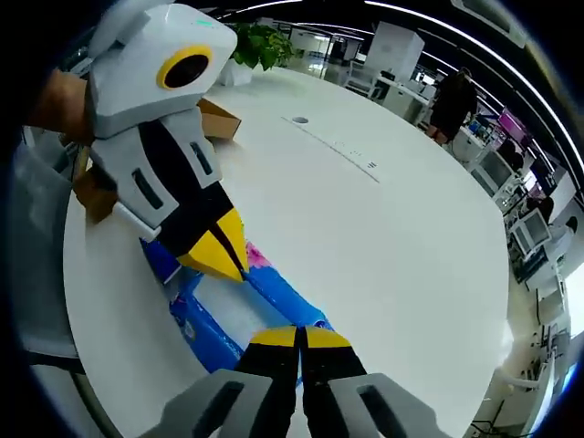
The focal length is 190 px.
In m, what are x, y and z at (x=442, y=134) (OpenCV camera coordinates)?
(1.795, -1.265, 1.691)

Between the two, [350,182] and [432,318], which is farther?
[350,182]

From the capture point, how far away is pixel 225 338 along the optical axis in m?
0.11

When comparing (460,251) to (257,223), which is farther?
(460,251)

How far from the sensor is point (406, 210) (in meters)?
0.30

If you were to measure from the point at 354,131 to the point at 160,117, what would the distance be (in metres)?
0.48

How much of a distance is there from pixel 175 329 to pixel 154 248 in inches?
3.38

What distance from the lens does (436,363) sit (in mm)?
164

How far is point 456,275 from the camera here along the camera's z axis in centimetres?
24.9

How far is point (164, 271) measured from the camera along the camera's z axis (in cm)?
14.8

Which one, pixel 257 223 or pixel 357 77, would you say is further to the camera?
pixel 357 77

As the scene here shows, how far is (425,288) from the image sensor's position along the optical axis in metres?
0.23

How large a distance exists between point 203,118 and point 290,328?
0.30m

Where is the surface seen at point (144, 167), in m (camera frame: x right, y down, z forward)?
(-0.083, -0.036, 0.074)

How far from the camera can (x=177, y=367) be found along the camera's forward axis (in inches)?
5.04

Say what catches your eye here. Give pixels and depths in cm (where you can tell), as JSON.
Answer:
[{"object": "person", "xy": [453, 100]}, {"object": "package", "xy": [239, 306]}, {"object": "potted plant", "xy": [265, 41]}, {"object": "table", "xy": [365, 246], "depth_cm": 24.5}, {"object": "brown cardboard shoe box", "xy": [214, 123], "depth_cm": 25.4}]

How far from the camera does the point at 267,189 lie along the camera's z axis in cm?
27.0

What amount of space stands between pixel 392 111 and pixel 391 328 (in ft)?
10.31
